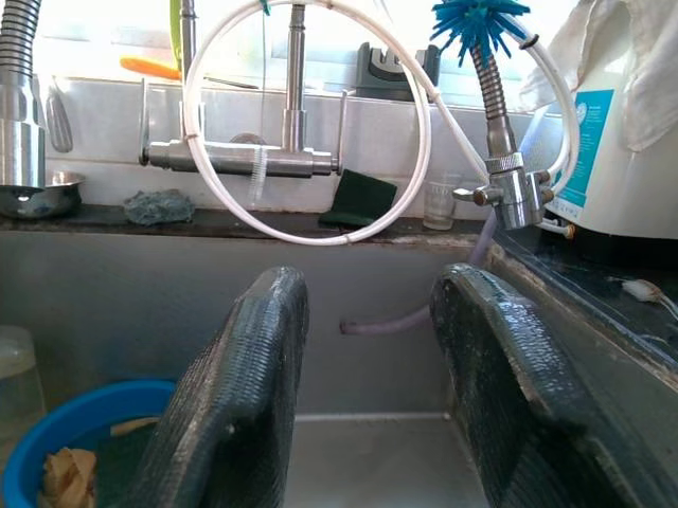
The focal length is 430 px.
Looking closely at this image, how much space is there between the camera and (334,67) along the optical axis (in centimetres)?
48.6

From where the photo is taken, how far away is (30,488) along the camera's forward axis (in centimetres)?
34.5

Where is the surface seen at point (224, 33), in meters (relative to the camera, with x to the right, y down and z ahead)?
(-0.104, -0.195, 0.374)

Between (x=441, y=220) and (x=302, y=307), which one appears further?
(x=441, y=220)

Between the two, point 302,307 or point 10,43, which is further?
point 10,43

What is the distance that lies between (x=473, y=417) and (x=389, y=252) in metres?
0.35

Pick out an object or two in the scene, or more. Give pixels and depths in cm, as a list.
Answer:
- white appliance [624,159]: 34.5 cm

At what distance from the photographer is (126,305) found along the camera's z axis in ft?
1.35

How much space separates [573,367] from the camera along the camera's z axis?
0.203 ft

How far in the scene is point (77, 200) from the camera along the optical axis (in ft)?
1.36

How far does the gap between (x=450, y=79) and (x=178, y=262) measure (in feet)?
1.21

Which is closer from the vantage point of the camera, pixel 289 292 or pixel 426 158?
pixel 289 292

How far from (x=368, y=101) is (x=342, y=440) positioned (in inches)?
14.39

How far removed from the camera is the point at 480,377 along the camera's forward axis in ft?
0.25

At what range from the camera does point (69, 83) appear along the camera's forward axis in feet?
1.33

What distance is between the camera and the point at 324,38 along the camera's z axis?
1.558 ft

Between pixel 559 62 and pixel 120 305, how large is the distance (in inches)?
19.04

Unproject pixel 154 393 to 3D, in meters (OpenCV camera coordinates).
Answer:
(-0.190, 0.142, 0.429)
